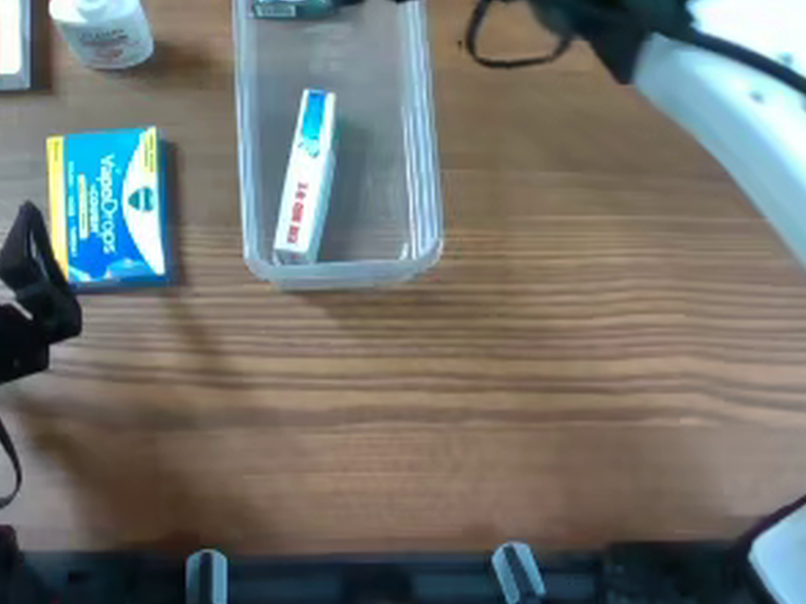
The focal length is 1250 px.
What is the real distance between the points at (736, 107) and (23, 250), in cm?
42.5
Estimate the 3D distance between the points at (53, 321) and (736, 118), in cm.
43.5
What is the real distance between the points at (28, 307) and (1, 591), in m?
0.157
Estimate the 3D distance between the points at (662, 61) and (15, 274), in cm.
40.4
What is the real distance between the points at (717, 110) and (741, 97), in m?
0.015
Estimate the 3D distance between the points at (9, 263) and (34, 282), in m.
0.019
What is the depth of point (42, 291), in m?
0.717
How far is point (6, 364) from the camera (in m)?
0.730
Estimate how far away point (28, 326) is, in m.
0.740
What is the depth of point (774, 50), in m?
0.454
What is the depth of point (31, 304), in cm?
72.3
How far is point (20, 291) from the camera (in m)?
0.723
